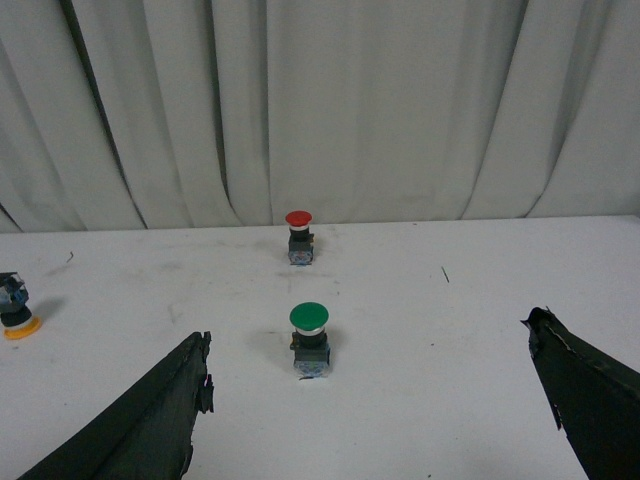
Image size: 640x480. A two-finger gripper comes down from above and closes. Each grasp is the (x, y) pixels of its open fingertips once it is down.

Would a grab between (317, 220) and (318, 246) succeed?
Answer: No

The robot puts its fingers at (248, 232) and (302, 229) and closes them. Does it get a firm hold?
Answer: No

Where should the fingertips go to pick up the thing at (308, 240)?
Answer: [[280, 235], [319, 233]]

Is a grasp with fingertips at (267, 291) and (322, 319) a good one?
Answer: No

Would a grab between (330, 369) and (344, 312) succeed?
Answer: No

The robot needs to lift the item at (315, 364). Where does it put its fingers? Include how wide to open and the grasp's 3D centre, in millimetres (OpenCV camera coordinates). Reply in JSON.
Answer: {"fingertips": [[280, 338], [339, 334]], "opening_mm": 59, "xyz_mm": [-10, 92, 401]}

